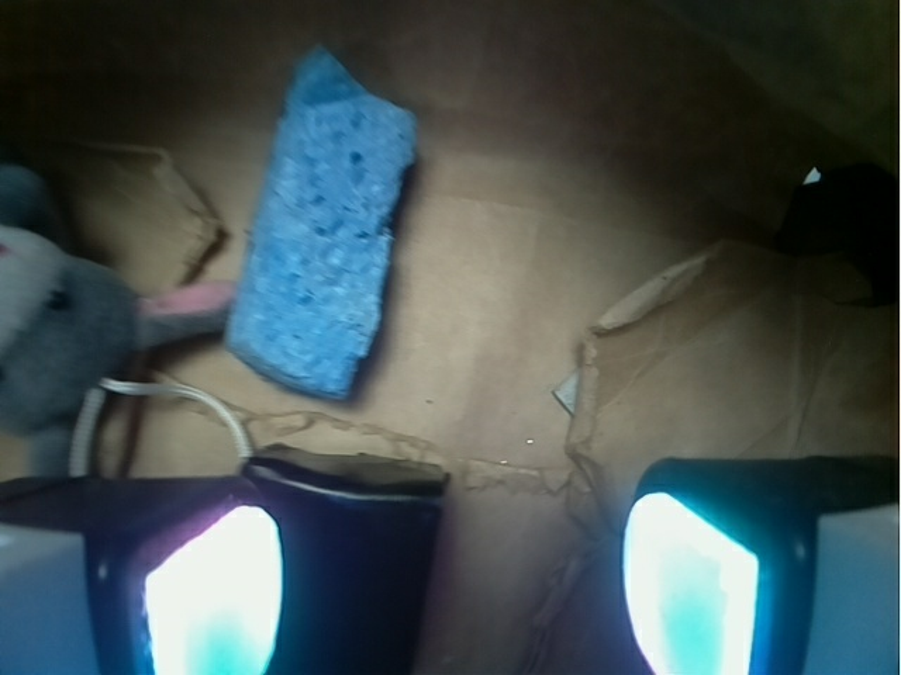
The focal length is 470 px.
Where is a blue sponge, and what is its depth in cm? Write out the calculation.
Pixel: (325, 227)
Edge pixels: (257, 207), (391, 240)
Size in the image = sqrt((391 - 257)^2 + (240 - 207)^2) = 138 px
Real size: about 2.8 cm
Distance from the camera = focal length * real size / size in the image = 470 * 2.8 / 138 = 9.5 cm
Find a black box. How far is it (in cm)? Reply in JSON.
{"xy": [359, 556], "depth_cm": 8.4}
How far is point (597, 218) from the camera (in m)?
0.117
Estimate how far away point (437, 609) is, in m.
0.102
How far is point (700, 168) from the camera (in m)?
0.113
